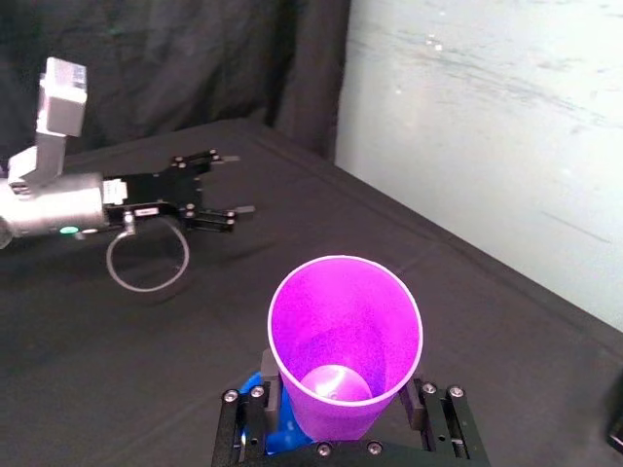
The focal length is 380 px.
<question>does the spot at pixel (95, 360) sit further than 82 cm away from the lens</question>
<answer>no</answer>
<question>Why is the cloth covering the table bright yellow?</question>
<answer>The cloth covering the table is not yellow; it is dark, close to black.</answer>
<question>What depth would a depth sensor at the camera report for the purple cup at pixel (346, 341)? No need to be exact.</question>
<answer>As far as I can tell, the purple cup at pixel (346, 341) is 19 cm from the camera.</answer>
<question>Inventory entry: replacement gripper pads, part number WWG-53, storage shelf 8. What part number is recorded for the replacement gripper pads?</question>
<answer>WWG-53</answer>
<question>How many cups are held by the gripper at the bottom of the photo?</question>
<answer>One cup</answer>
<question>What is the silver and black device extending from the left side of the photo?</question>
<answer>It is a robotic arm fitted with a black gripper.</answer>
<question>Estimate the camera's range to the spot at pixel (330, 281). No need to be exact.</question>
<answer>The camera sees the spot at pixel (330, 281) at a depth of 17 cm.</answer>
